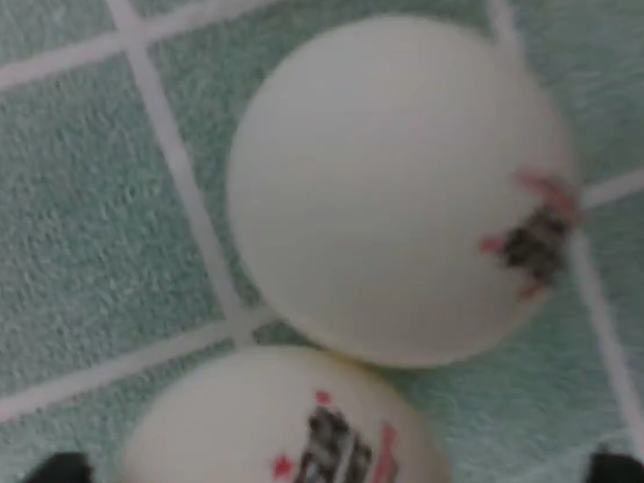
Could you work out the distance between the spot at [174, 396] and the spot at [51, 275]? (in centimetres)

Looks like 3.0 centimetres.

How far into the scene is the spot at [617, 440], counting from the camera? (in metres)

Somewhere near 0.147 metres.

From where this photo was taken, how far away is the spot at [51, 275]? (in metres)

It's 0.135 metres away.

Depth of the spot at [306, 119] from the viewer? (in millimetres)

Looks like 115 millimetres.

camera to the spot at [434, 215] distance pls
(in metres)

Roughly 0.110 metres.

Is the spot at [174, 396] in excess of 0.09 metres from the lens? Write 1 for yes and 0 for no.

1

